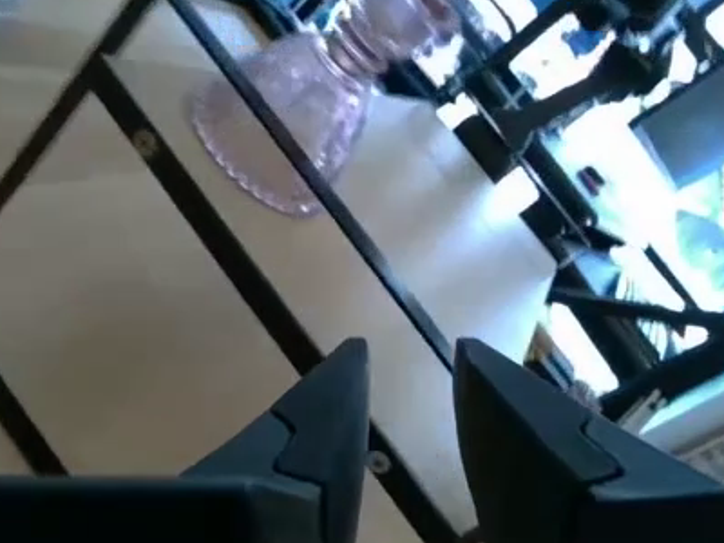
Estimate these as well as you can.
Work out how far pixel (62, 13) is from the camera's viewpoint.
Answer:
The camera is 45.8 cm from pixel (62, 13).
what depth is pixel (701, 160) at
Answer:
About 128.5 cm.
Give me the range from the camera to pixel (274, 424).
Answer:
Looks like 7.1 cm.
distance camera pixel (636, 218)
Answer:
It's about 145.0 cm away.
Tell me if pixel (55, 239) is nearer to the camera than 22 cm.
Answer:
no
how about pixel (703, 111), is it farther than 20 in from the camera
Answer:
yes
